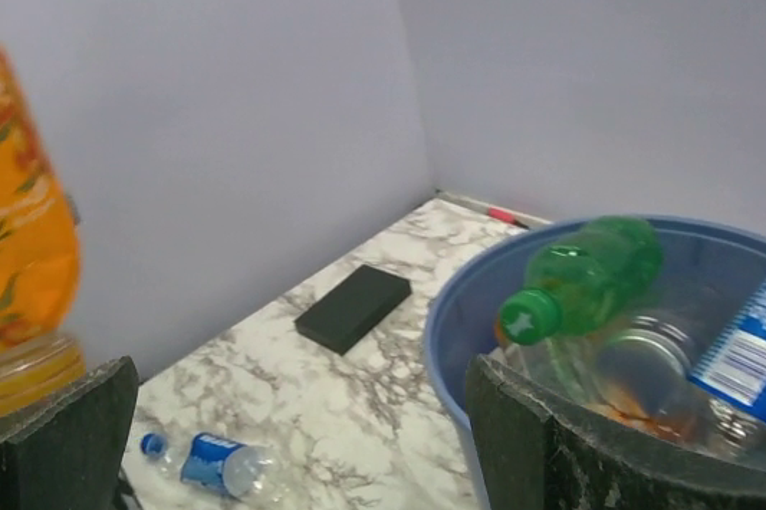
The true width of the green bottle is 0.059 m.
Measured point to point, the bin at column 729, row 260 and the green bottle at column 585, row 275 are 0.131 m apart.
